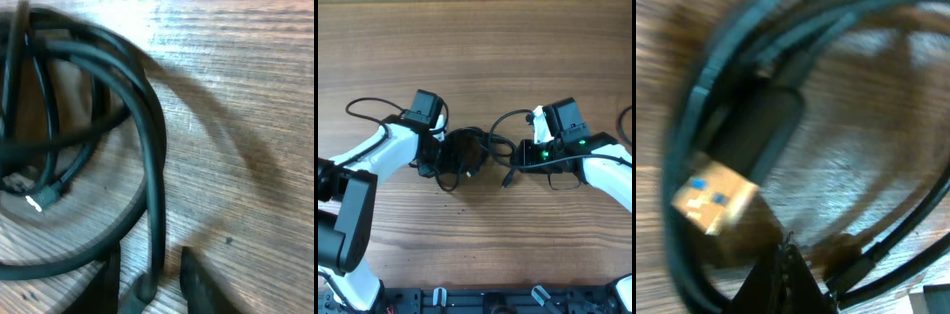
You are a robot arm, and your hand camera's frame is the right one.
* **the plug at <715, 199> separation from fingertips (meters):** 0.042
